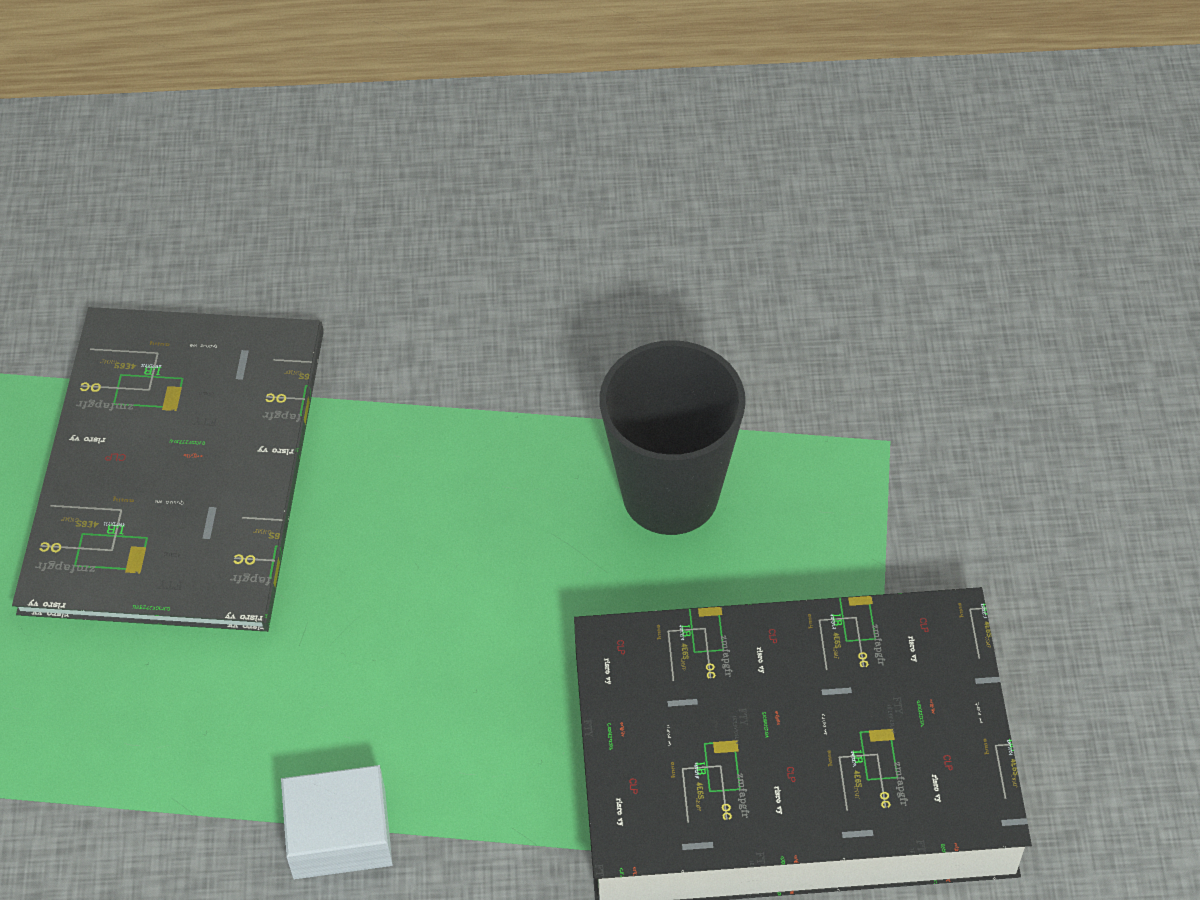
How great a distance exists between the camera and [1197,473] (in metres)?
1.10

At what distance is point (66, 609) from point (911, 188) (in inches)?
18.79

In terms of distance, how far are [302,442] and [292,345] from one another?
0.176 ft

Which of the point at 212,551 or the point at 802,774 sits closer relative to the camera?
the point at 802,774

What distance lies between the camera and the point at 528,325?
3.781 feet

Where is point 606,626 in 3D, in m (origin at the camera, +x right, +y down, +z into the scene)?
(0.003, 0.078, 1.018)

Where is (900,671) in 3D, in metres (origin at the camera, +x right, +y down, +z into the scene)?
(0.130, 0.096, 1.003)

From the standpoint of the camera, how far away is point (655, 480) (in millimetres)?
1032

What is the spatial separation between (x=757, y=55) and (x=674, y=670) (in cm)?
154.7

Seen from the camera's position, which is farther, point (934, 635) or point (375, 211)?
point (375, 211)

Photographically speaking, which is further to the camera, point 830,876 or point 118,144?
point 118,144

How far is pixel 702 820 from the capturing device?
0.97 m

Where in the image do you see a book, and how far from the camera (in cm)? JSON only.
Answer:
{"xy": [172, 470], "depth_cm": 109.6}

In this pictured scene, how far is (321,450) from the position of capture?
1.11 meters

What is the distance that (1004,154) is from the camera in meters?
1.21

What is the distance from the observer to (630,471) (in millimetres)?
1037

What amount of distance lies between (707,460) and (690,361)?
0.06 m

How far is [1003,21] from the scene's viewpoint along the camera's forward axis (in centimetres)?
247.9
